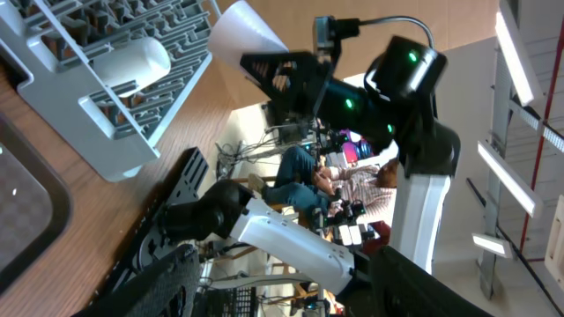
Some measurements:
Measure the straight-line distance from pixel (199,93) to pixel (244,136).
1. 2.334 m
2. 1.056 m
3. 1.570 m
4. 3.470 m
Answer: 1. 2.334 m
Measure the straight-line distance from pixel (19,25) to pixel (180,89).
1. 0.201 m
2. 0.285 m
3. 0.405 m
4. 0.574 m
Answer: 2. 0.285 m
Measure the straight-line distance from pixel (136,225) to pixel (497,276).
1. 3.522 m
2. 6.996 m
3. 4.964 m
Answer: 3. 4.964 m
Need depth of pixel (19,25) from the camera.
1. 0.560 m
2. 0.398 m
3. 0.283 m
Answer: 3. 0.283 m
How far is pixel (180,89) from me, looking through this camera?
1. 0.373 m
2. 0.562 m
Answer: 2. 0.562 m
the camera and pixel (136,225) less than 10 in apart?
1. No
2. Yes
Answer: 1. No
